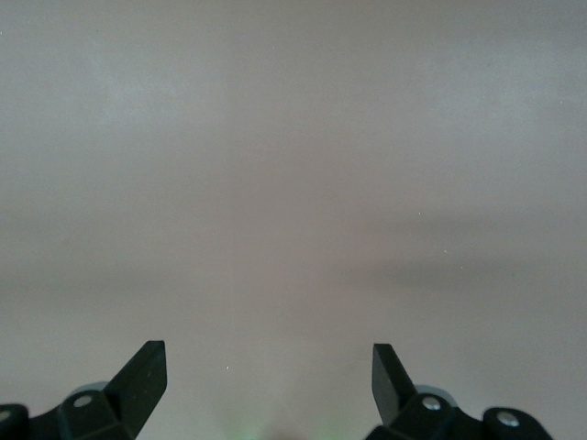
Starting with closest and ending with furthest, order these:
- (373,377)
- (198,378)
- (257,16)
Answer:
(373,377) → (257,16) → (198,378)

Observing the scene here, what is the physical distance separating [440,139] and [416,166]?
53 mm

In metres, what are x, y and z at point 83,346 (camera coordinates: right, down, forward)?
(-0.374, 0.221, 0.618)

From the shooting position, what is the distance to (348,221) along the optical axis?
569 millimetres

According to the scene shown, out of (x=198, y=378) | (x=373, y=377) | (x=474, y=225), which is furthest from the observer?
(x=198, y=378)

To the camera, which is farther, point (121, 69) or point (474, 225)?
point (474, 225)

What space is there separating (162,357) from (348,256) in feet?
1.458

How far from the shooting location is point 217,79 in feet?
1.710

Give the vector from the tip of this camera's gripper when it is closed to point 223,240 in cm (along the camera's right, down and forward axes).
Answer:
(-10.7, -2.9, 41.2)

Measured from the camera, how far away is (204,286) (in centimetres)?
59.3

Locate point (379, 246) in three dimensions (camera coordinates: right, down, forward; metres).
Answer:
(0.136, 0.040, 0.578)

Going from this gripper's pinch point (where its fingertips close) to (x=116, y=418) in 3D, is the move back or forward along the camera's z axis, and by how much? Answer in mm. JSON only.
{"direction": "back", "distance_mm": 54}

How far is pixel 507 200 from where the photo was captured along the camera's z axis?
560mm

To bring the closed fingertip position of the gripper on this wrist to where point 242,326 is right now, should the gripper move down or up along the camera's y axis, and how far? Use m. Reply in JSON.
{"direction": "down", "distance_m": 0.121}

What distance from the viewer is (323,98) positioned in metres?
0.528

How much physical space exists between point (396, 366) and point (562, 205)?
1.939 feet

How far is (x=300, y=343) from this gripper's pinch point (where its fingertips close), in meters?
0.477

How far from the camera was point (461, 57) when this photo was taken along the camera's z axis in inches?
20.27

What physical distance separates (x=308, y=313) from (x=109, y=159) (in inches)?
15.92

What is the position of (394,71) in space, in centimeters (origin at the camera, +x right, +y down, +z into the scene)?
(14.6, -22.1, 51.9)

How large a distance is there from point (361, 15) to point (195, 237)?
1.368 feet

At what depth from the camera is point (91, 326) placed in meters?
0.609

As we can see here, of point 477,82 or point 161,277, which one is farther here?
point 161,277

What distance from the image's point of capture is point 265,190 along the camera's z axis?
0.557 m

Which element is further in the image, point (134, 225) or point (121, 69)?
point (134, 225)

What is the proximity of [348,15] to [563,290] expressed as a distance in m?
0.564

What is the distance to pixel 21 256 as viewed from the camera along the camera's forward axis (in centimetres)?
58.1
